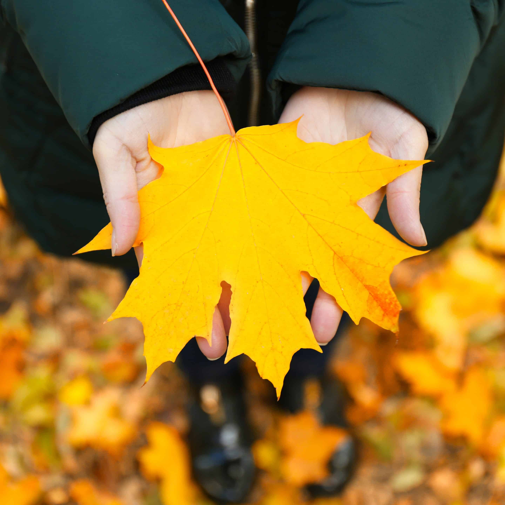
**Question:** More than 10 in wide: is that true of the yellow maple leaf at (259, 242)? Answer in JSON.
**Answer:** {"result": false}

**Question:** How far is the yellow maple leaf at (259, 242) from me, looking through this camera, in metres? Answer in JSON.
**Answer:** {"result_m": 0.38}

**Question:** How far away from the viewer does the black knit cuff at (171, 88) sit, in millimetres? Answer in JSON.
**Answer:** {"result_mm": 403}

